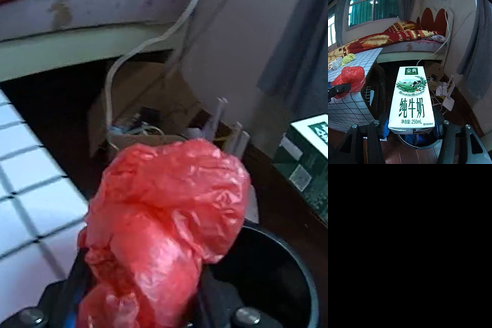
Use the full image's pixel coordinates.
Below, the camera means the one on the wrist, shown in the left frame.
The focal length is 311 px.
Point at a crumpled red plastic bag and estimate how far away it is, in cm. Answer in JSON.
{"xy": [162, 239], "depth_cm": 9.4}
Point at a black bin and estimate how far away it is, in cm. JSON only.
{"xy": [279, 279], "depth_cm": 45.7}
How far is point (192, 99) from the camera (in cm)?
83.5
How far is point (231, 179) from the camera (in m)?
0.104
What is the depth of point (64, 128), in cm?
97.5
